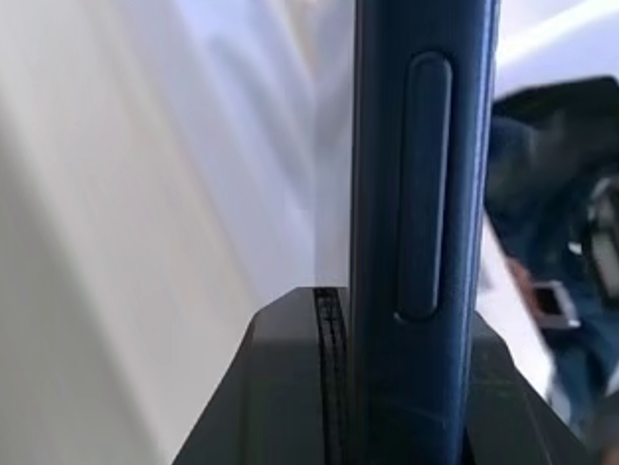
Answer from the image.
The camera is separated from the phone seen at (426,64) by 0.060 metres.
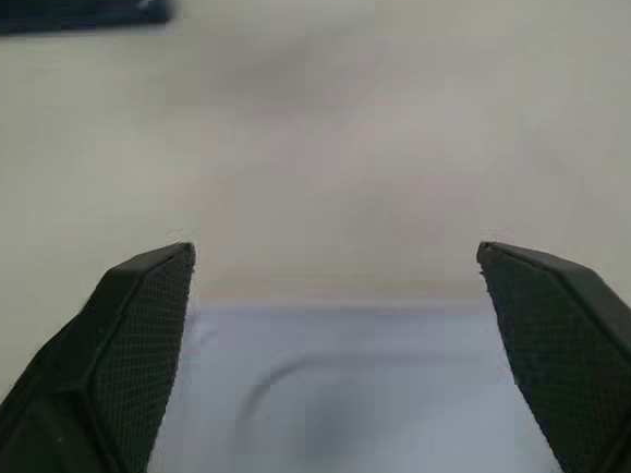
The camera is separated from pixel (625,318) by 0.065 metres.
